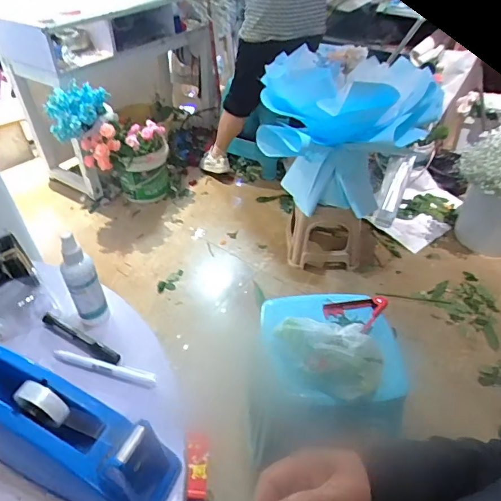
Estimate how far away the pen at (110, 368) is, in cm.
50.5
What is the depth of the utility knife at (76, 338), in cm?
53.2
